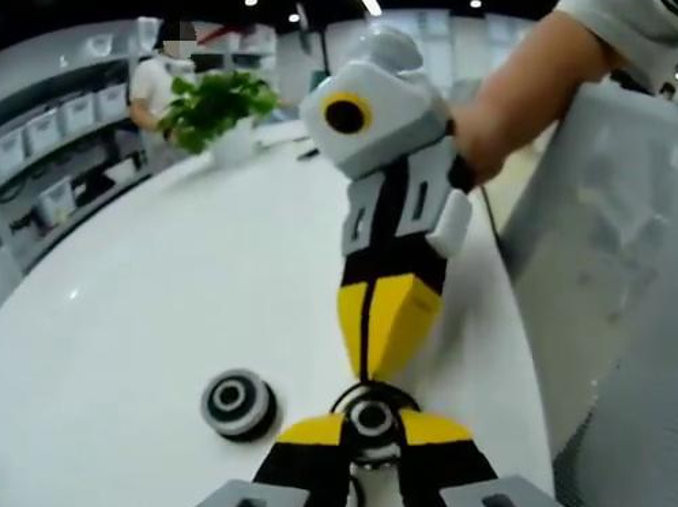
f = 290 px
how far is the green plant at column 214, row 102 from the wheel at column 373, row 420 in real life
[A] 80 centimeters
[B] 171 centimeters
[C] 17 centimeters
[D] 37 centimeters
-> [A] 80 centimeters
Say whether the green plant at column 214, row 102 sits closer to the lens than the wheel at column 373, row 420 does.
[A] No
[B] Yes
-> [A] No
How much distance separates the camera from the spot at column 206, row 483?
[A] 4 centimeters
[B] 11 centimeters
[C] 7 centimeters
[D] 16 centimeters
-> [B] 11 centimeters
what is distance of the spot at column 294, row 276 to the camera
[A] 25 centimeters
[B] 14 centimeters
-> [A] 25 centimeters
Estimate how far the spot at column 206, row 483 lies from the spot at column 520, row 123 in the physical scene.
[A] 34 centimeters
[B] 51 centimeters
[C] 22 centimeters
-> [A] 34 centimeters
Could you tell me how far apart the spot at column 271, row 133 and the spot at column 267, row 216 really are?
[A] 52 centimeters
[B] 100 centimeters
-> [B] 100 centimeters
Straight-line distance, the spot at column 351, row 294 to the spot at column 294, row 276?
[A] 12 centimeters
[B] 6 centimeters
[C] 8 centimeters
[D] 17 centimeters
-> [A] 12 centimeters
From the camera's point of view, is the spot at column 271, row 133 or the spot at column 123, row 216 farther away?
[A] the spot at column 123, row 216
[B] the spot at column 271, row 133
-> [B] the spot at column 271, row 133
